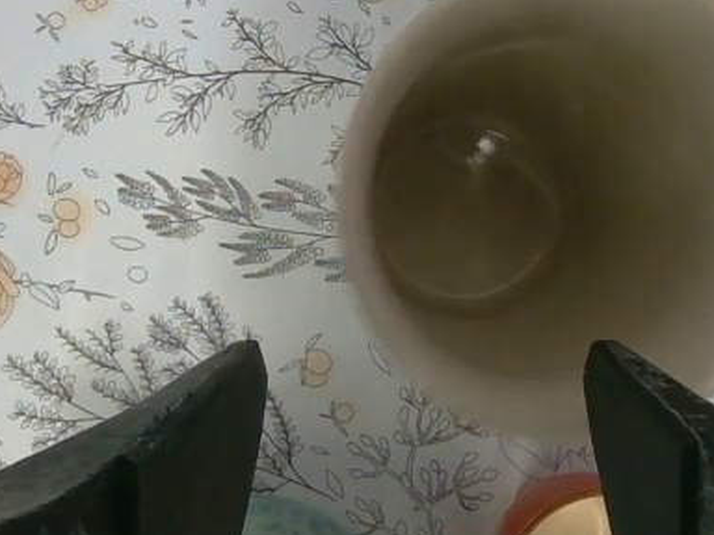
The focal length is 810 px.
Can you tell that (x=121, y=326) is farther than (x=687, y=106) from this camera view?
Yes

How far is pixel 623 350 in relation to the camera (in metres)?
0.131

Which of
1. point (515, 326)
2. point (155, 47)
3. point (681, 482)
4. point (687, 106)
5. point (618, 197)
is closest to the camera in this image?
point (681, 482)

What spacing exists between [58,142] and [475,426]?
0.577 feet

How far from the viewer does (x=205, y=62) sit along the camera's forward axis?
282mm

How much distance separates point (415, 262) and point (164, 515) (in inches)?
7.62

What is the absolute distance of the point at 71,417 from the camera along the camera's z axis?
11.28 inches

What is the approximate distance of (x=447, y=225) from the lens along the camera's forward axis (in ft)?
0.928

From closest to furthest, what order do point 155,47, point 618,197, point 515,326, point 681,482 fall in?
point 681,482 → point 618,197 → point 515,326 → point 155,47

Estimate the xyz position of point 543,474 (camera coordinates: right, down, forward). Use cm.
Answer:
(6.9, 7.6, 29.2)

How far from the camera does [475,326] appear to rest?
0.267 meters

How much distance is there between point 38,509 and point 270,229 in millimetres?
213

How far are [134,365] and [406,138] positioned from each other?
0.402 ft

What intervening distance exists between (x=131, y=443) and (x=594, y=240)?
0.184 metres

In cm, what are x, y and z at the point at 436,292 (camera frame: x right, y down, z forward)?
(2.8, 0.9, 28.3)

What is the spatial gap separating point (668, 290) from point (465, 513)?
5.54 inches

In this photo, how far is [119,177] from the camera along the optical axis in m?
0.283

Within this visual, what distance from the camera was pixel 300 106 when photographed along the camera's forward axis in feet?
0.931

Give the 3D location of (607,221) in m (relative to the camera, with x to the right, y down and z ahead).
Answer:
(0.075, -0.014, 0.236)

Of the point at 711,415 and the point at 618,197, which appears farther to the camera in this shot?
the point at 618,197

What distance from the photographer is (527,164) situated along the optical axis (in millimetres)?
280

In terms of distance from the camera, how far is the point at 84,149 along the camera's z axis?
0.928ft

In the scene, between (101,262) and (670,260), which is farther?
(101,262)
